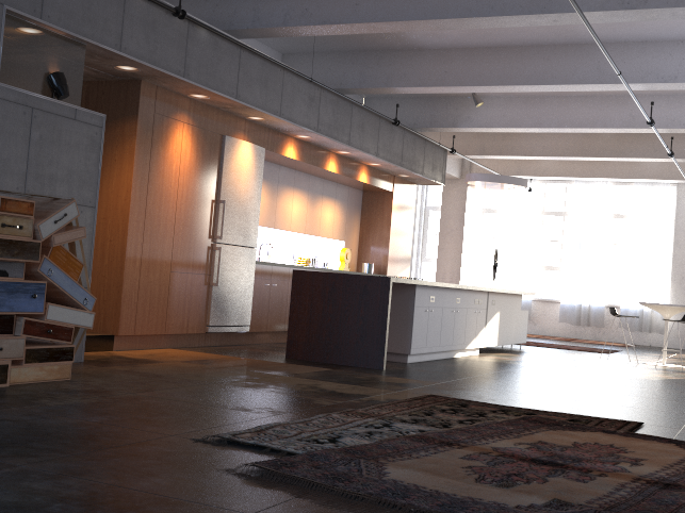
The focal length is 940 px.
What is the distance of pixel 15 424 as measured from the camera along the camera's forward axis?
4799 mm

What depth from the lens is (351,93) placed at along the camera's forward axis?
12.9m

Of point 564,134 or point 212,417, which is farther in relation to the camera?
point 564,134

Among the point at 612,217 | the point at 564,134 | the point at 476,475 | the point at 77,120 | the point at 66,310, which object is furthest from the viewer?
the point at 612,217

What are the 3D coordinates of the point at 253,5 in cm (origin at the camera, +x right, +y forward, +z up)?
(-95, 997, 266)

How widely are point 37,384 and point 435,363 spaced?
5.80 metres

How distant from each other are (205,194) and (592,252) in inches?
551

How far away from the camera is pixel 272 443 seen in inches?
187

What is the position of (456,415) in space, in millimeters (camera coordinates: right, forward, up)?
(781, 6500, -1091)

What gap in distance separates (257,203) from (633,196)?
13.2 metres

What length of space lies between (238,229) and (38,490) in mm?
7712

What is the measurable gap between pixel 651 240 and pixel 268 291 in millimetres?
12706

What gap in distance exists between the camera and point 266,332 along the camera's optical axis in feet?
39.9

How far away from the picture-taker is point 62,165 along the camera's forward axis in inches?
302

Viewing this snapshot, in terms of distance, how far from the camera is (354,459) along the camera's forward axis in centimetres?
442

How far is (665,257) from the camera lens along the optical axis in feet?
71.2

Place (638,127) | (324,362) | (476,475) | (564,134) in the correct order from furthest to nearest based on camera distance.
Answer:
(564,134)
(638,127)
(324,362)
(476,475)

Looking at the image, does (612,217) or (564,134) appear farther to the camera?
(612,217)

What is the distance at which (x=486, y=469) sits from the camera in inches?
177

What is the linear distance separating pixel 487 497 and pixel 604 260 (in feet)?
62.9

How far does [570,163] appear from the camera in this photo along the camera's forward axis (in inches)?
788

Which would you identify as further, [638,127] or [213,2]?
[638,127]

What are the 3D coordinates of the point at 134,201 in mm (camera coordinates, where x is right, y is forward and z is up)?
(-2075, 9359, 548)
